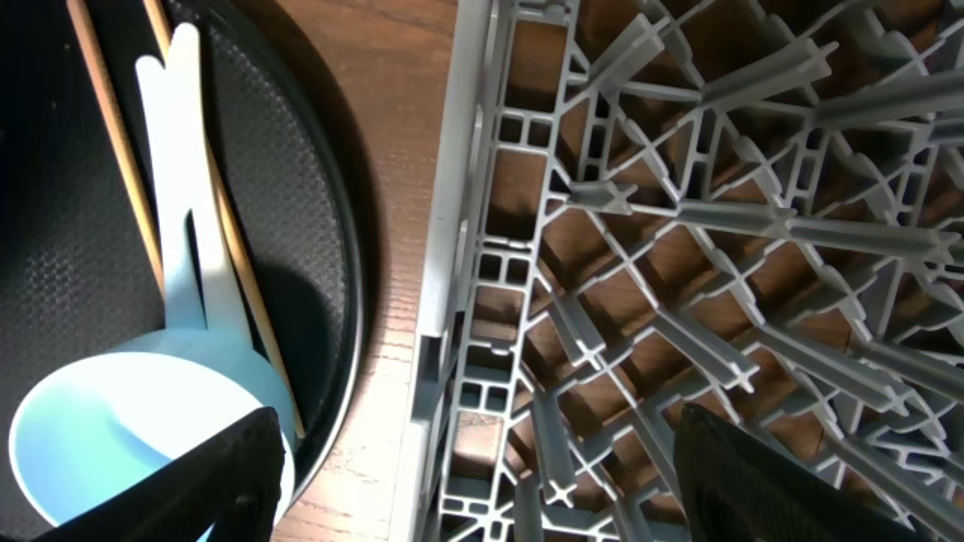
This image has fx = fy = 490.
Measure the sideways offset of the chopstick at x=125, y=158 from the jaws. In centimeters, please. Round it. 18 cm left
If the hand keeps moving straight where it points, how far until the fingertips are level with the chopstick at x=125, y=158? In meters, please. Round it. Approx. 0.18 m
